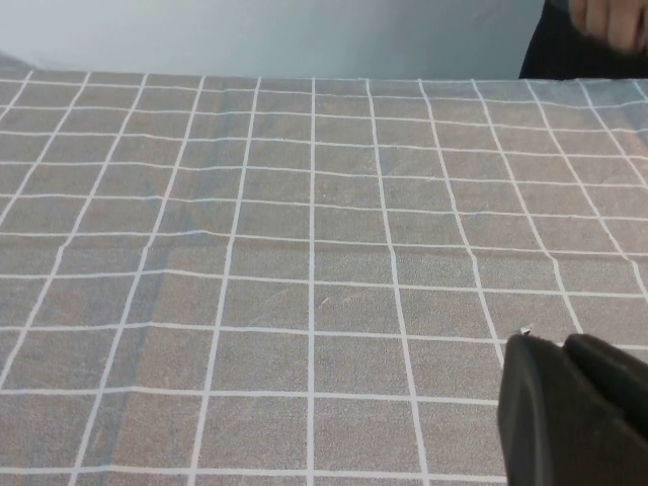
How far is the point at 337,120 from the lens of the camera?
0.593 metres

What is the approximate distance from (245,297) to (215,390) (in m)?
0.076

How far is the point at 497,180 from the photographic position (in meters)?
0.530

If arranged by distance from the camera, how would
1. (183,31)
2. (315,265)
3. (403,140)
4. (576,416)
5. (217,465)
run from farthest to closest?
(183,31)
(403,140)
(315,265)
(217,465)
(576,416)

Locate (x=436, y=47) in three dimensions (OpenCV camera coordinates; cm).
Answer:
(14.6, -26.4, 77.7)

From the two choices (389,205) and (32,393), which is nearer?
(32,393)

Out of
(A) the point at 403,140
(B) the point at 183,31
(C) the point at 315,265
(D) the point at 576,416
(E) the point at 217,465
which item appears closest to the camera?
(D) the point at 576,416

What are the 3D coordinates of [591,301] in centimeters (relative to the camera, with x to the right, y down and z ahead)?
(18.6, 3.0, 42.4)

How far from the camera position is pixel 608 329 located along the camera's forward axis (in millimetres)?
405

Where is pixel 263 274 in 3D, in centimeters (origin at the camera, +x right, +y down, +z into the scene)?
(-4.0, 1.3, 42.9)

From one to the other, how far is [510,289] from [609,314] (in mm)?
65

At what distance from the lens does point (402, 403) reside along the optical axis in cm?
35.6

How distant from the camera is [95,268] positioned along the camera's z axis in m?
0.425

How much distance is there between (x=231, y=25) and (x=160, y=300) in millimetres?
438

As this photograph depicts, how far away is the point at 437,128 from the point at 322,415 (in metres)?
0.344

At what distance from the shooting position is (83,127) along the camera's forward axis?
56.0cm

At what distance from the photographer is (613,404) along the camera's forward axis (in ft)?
0.283

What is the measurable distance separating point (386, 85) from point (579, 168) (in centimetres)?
21.6

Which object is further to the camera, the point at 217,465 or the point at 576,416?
the point at 217,465

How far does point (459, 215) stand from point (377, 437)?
21.7cm

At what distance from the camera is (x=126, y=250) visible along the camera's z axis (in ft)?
1.449

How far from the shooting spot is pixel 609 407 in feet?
0.277

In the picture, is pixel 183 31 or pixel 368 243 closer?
pixel 368 243
